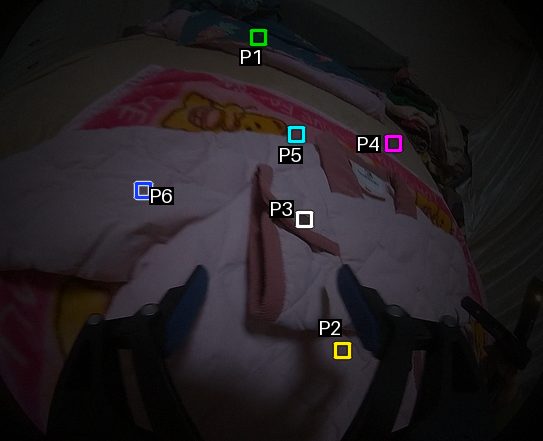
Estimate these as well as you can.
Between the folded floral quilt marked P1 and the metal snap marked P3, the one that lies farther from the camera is the folded floral quilt.
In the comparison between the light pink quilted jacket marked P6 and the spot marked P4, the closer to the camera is the light pink quilted jacket marked P6.
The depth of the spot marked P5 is 39 cm.
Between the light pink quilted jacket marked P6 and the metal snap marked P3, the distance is 13 cm.
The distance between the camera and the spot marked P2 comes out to 14 cm.
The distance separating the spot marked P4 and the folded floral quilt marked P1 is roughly 85 cm.
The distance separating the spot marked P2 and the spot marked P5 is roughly 37 cm.
